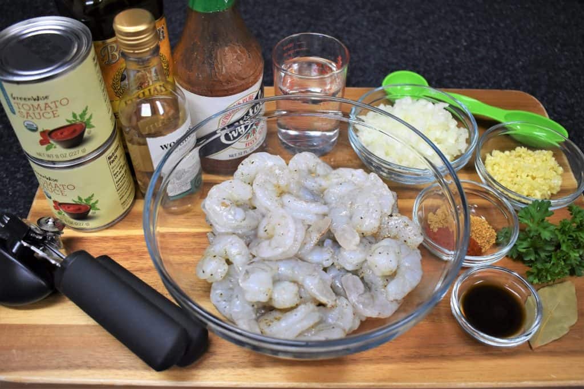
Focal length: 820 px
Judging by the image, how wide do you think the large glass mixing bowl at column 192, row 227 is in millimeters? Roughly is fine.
223
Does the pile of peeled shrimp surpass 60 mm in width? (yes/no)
yes
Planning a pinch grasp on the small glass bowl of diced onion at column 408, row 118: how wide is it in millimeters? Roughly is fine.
100
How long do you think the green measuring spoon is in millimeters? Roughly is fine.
159
